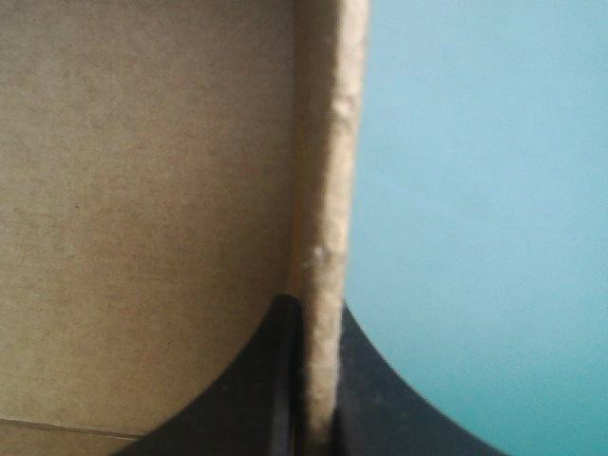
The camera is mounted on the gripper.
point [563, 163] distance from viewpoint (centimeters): 26.9
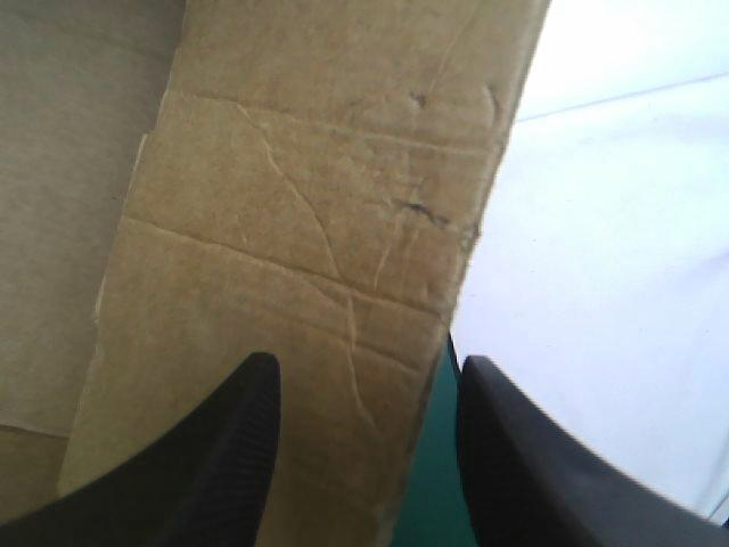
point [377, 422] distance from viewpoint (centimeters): 11.6
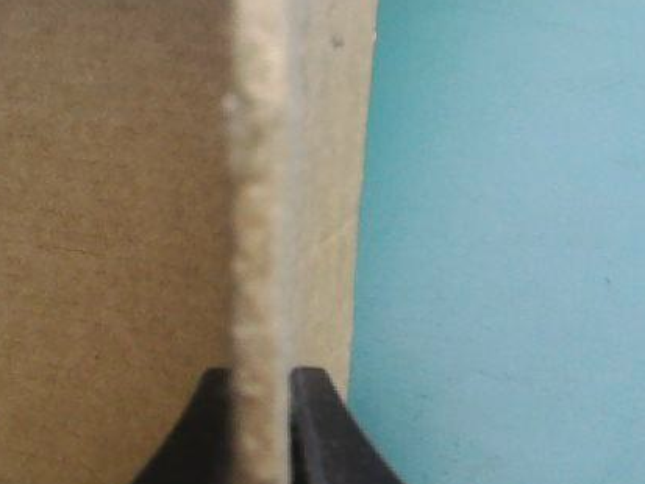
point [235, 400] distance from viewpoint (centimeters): 10.5
